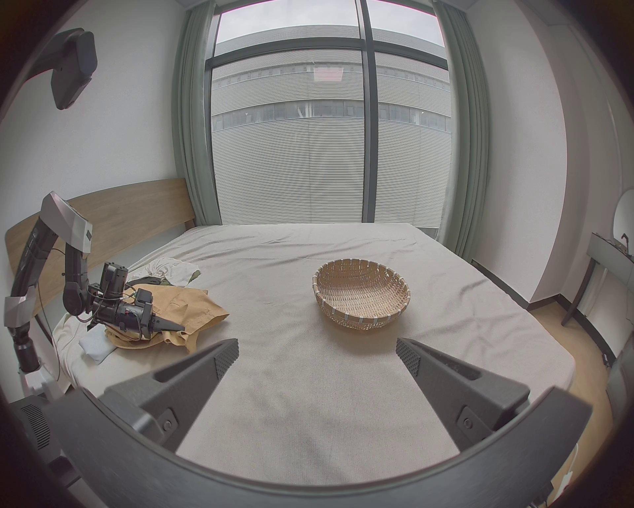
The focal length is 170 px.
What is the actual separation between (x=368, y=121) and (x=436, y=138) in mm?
601

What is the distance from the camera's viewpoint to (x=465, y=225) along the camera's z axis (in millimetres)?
1199

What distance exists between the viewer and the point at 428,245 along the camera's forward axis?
908mm

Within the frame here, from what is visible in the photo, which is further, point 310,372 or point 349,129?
point 349,129

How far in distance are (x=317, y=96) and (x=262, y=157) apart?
703 millimetres

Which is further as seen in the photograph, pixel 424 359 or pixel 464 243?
pixel 464 243

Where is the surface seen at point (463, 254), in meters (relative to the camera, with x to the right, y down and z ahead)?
(1.384, 0.000, 1.304)

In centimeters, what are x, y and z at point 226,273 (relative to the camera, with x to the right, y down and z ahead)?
(-38.2, 7.8, 67.3)

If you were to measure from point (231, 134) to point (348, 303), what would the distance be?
1.644 metres

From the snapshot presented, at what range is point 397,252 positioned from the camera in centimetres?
82.3

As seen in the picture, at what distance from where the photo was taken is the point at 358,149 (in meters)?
1.285

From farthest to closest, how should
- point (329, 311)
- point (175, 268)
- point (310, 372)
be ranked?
point (175, 268)
point (329, 311)
point (310, 372)

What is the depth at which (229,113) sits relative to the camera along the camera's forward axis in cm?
115.1

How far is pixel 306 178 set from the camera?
1381mm

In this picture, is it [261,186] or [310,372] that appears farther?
[261,186]

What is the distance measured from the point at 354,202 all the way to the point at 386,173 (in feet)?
1.236

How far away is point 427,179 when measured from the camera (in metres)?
1.229

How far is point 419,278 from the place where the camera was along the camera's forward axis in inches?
23.48

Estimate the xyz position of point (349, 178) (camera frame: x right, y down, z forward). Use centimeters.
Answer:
(27.9, -65.2, 138.4)

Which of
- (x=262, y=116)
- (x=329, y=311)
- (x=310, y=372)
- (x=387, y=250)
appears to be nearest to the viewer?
(x=310, y=372)

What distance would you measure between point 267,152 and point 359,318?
4.819 ft

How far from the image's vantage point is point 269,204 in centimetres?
146.2

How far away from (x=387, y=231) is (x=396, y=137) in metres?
0.774
